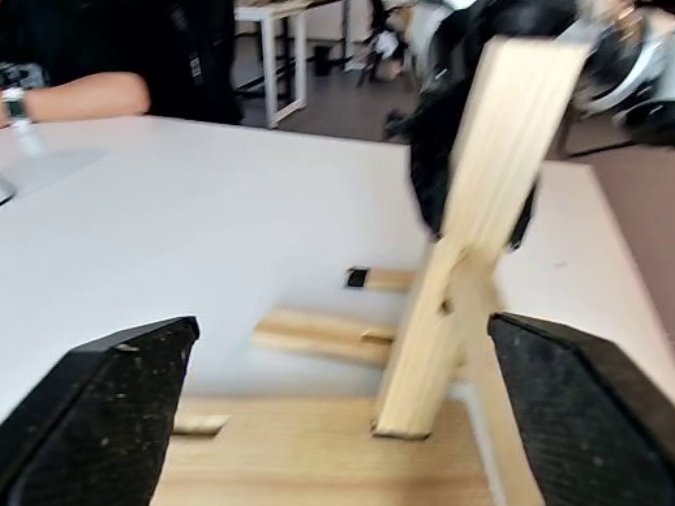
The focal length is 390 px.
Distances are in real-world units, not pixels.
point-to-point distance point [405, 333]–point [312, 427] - 88 mm
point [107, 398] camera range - 60 mm
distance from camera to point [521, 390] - 80 mm
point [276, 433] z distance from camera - 236 mm
